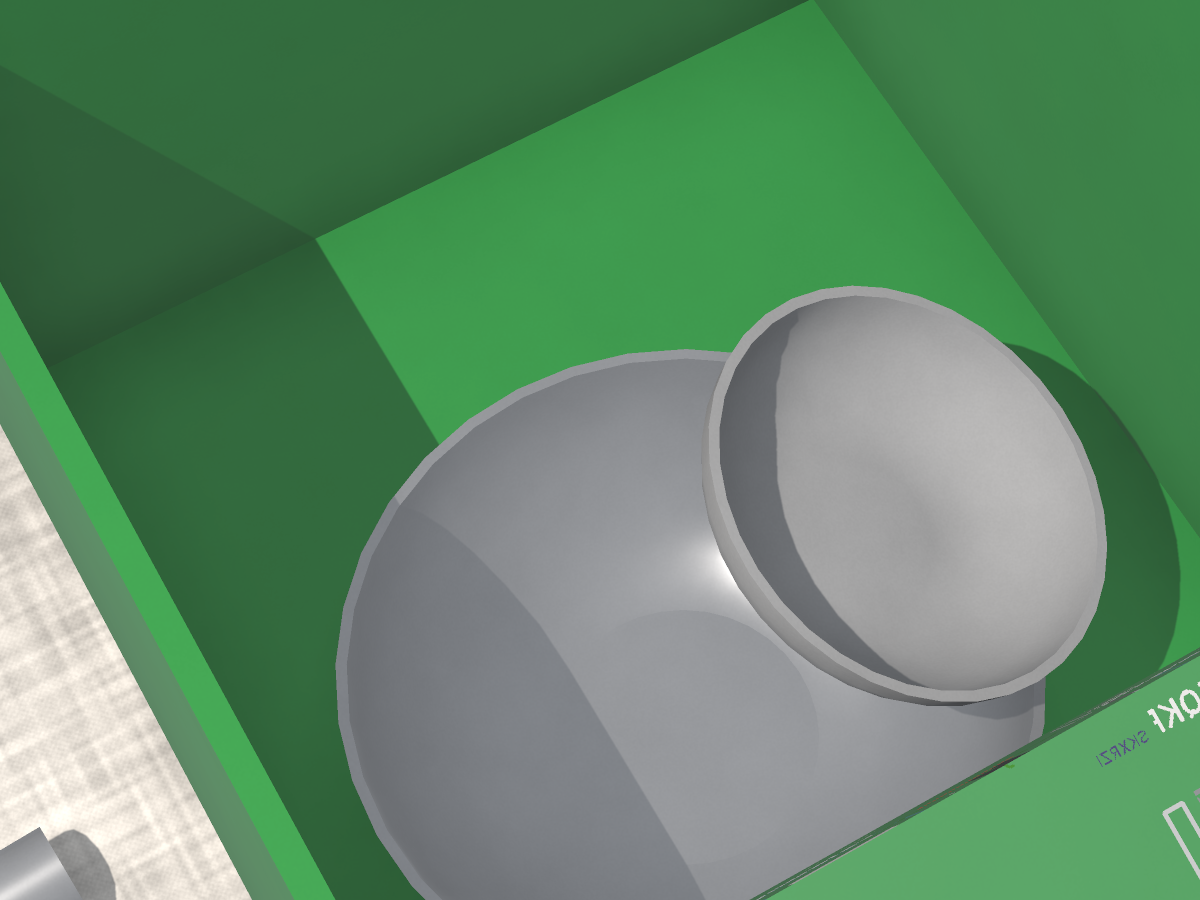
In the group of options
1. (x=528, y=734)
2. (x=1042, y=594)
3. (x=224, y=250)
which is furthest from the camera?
(x=224, y=250)

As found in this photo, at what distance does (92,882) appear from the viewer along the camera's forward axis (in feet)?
2.60

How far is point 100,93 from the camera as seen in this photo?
2.475 feet

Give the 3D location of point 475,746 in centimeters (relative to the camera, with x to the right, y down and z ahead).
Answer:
(-3.5, 8.4, 79.5)

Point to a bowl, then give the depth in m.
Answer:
(608, 669), 0.812 m

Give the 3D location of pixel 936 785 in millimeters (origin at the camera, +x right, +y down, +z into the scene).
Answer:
(93, 93, 780)

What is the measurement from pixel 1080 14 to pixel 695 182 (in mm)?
174

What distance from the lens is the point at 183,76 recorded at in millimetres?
768

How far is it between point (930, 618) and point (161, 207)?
25.2cm

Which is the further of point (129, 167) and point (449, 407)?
point (449, 407)

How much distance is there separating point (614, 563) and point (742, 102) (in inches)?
6.61

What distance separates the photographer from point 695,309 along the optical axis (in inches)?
34.13

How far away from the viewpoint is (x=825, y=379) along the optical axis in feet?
2.51

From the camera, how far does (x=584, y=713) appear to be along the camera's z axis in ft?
2.65

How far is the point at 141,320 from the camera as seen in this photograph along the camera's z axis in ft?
2.83

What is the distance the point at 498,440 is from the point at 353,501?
0.07 m

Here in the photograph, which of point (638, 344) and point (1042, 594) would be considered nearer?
point (1042, 594)

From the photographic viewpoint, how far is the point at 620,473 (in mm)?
817
